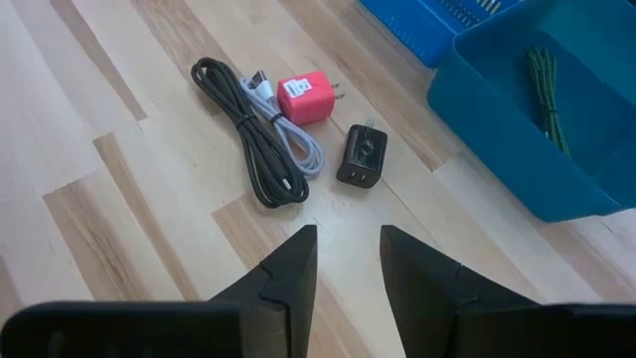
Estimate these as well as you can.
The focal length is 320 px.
Q: how far is the pink charger at [305, 97] off the gripper line vertically in the hand cam
A: I'd say 2.8 centimeters up.
Q: Should the hand be moved left or right to match up with the black charger at [362, 155]?
A: For the black charger at [362, 155], it's right.
Q: Is the pink charger at [305, 97] leftwards compared to the claw? Write 1 for yes and 0 for no.
A: 1
Q: What's the approach-axis offset to the black charger at [362, 155] from the fingertips?
A: About 14.2 centimeters along the axis.
Q: Project the fingertip-to-pink charger at [305, 97] vector onto the approach axis: how long is it?
A: About 17.0 centimeters, forward only.
